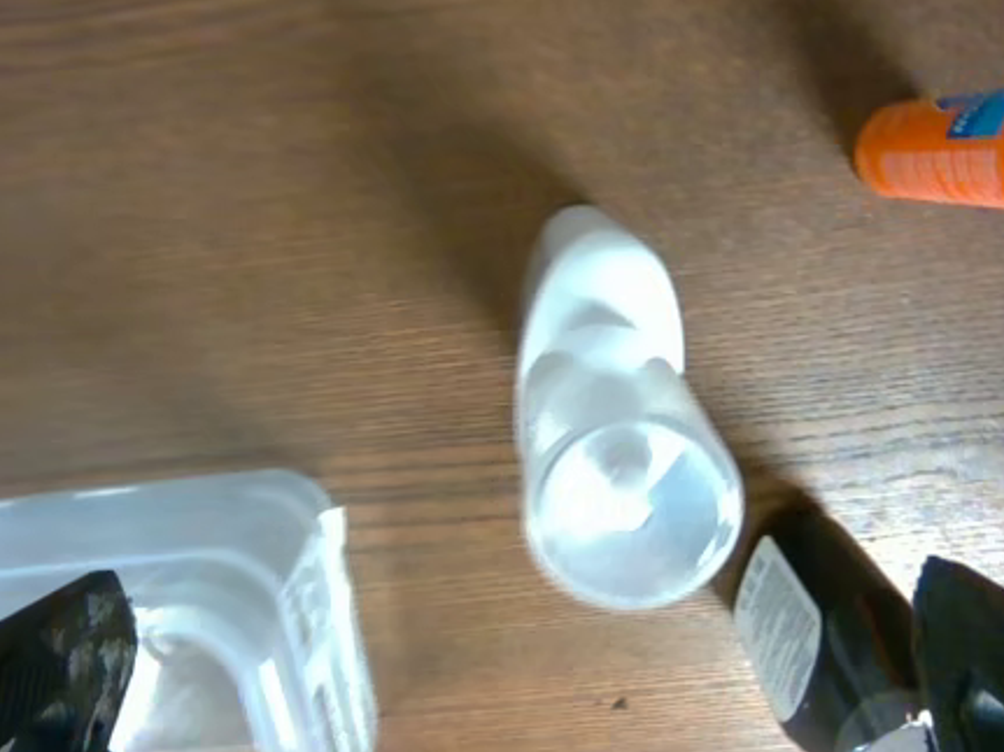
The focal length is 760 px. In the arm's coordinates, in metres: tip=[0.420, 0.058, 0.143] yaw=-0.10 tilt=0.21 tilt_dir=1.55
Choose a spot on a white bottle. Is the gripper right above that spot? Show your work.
White bottle: at (625, 459)
Going straight down, the gripper lands at: (501, 345)
Gap right in the image ~ 0.019 m
Gap up in the image ~ 0.015 m (as if seen from straight overhead; perspective puts the point's pixel below the landing spot)
Image right, in the arm's axes = (cos(yaw), sin(yaw)) = (cos(-0.10), sin(-0.10)) = (0.995, -0.100)
Image up, in the arm's axes = (-sin(yaw), cos(yaw)) = (0.100, 0.995)
Move = gap right * image right + gap up * image up = 0.019 * (0.995, -0.100) + 0.015 * (0.100, 0.995) = (0.020, 0.013) m
Goal = tip + move = (0.420, 0.058) + (0.020, 0.013) = (0.440, 0.071) m
Length of the move = sqrt(0.020**2 + 0.013**2) = 0.024 m
Lined up (within 0.02 m)? 0.024 >= 0.02, so no
